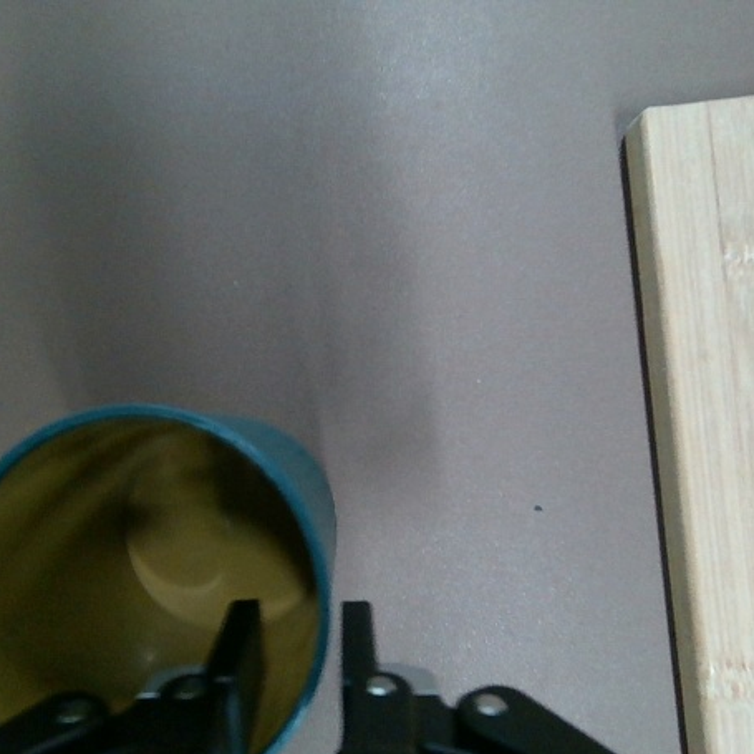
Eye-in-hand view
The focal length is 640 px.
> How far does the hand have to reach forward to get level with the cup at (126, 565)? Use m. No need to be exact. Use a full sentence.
The approach depth from the fingertips to the cup at (126, 565) is about 0.04 m.
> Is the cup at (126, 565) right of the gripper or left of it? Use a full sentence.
To center on the cup at (126, 565), the arm must translate left.
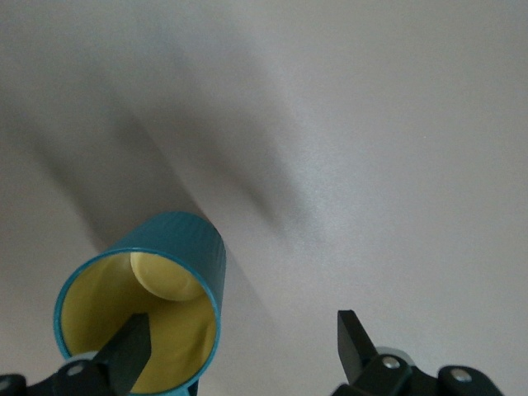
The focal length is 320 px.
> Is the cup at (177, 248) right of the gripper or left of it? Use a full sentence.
To center on the cup at (177, 248), the arm must translate left.
